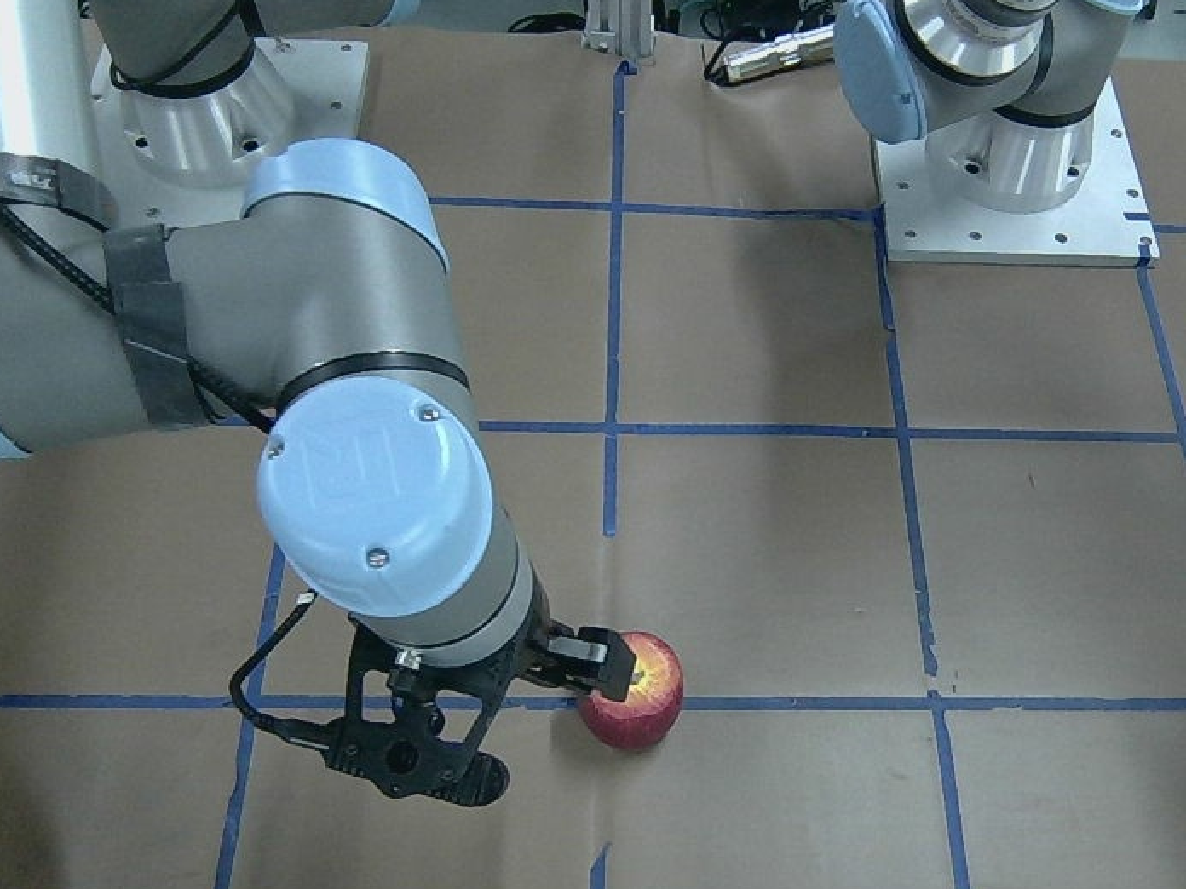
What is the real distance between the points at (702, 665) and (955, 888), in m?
0.232
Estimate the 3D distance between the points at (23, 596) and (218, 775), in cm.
21.4
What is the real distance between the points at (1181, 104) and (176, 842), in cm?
113.5
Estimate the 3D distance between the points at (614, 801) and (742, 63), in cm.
74.2
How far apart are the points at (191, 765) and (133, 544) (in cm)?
19.0
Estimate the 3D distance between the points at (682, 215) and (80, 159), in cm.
67.7
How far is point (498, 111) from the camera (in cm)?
115.1
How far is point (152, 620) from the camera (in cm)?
86.7
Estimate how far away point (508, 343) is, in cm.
101.6
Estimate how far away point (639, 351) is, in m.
1.005
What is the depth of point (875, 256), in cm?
108.0
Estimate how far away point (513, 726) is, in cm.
84.5
